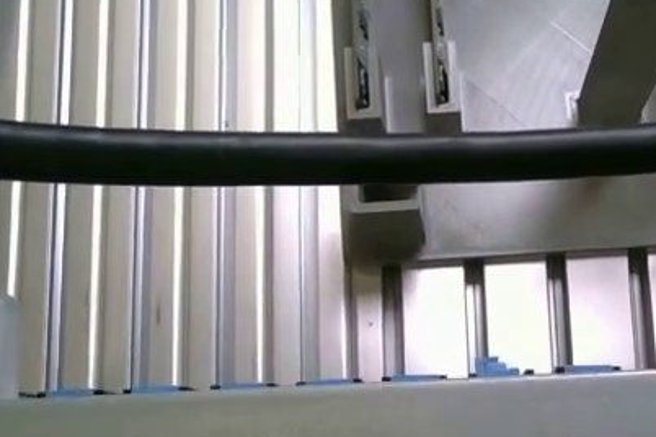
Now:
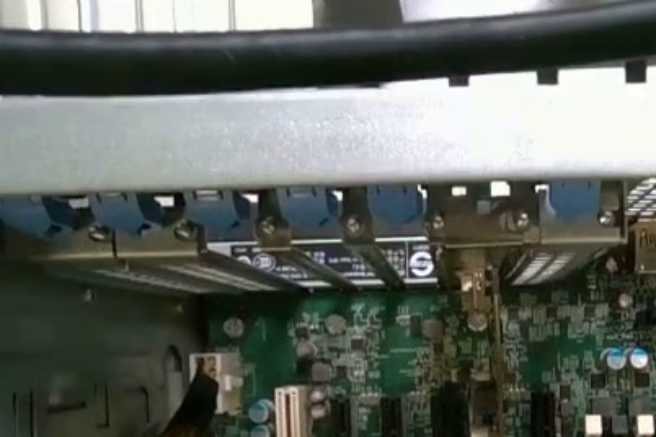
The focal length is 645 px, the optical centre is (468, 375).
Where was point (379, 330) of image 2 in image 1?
out of view
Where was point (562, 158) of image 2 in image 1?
out of view
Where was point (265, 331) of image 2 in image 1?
out of view
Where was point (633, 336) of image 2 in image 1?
out of view
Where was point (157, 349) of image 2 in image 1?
out of view
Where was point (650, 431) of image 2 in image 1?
out of view
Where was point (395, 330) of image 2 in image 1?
out of view
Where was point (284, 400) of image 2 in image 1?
out of view
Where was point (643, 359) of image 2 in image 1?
out of view
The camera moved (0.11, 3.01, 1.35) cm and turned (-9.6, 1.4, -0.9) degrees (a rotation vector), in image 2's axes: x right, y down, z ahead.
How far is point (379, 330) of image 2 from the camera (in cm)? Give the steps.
Same point in image 1: out of view, so can't triangulate
Depth: about 26.6 cm
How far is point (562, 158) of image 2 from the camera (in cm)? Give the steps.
Same point in image 1: out of view, so can't triangulate
Depth: about 11.3 cm
